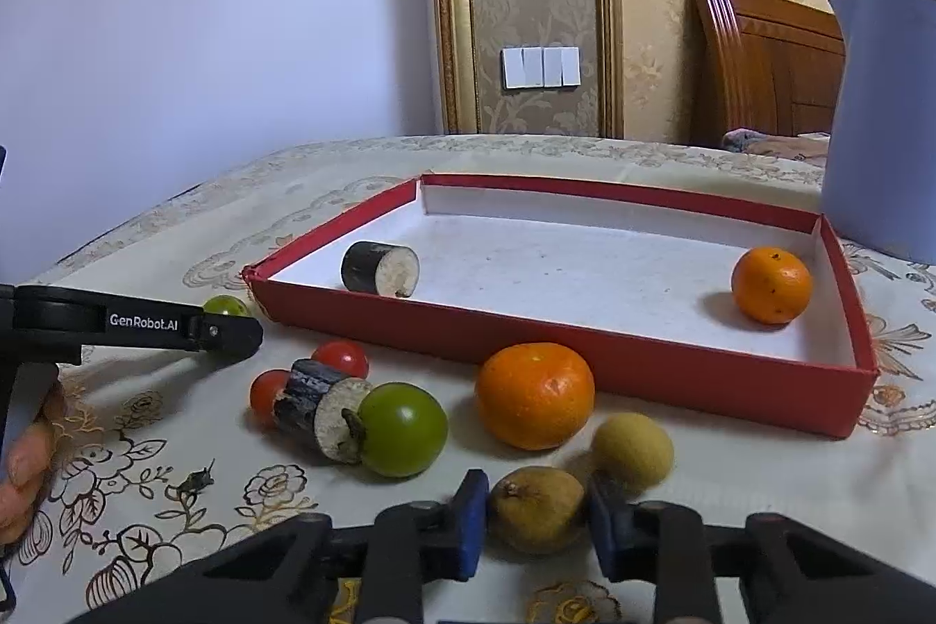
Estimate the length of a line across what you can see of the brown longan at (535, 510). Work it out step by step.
Real size ~ 2.5 cm
Edges: (530, 554), (541, 466)
Size in pixels = sqrt((541 - 530)**2 + (554 - 466)**2) = 89 px
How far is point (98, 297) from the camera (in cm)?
13.8
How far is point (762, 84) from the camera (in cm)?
111.8
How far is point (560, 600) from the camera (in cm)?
13.8
